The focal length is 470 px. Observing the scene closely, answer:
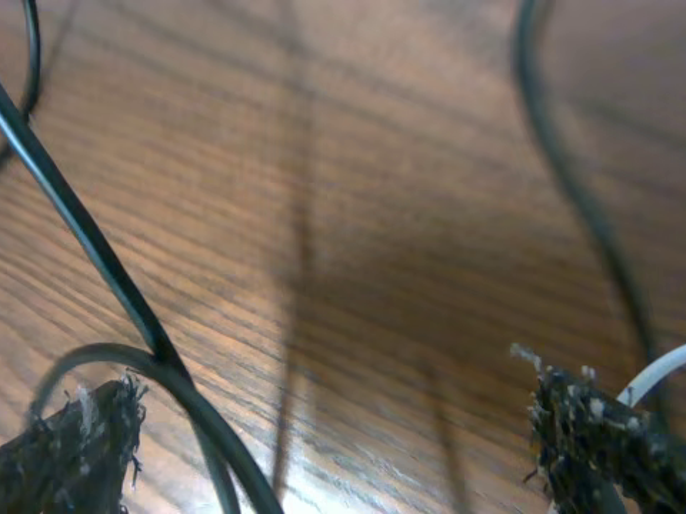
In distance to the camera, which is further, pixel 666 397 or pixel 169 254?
pixel 169 254

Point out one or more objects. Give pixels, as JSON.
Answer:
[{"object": "black cable", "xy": [57, 200]}]

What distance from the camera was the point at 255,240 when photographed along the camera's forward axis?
161 millimetres

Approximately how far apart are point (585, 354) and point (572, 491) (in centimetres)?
5.8

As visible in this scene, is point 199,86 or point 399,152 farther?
point 199,86

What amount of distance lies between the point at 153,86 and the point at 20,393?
0.423 ft

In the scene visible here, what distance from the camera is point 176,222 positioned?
0.17 metres

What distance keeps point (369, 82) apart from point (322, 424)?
118 millimetres

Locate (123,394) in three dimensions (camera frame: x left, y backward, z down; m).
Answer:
(0.044, -0.091, 0.028)

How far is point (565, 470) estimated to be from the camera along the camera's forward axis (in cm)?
8.7

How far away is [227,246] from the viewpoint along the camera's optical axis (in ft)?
0.53

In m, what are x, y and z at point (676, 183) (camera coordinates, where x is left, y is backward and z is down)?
(-0.098, -0.140, -0.022)

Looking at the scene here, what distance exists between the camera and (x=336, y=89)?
16.8 centimetres

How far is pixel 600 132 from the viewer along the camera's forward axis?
14.7cm

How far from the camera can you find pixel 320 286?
15.3 cm

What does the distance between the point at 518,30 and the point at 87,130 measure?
16.9 centimetres

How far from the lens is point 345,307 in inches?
5.92
